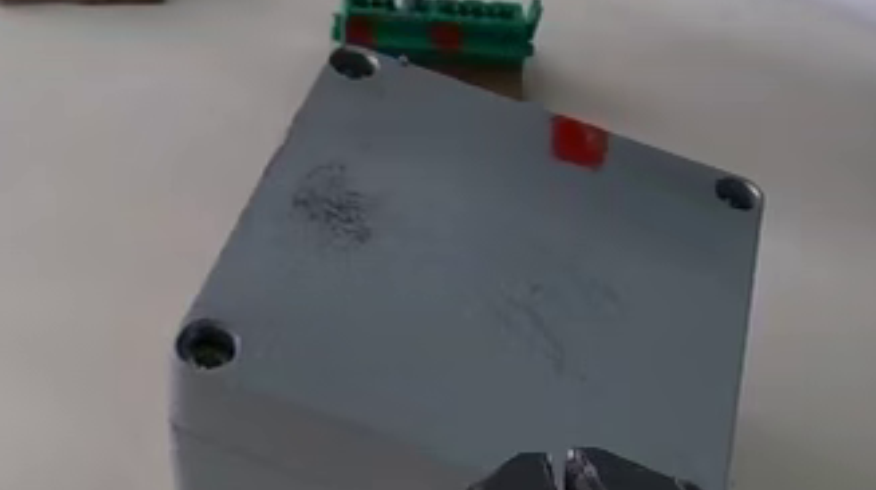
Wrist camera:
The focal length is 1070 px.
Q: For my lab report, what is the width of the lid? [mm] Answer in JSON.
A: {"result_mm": 76}
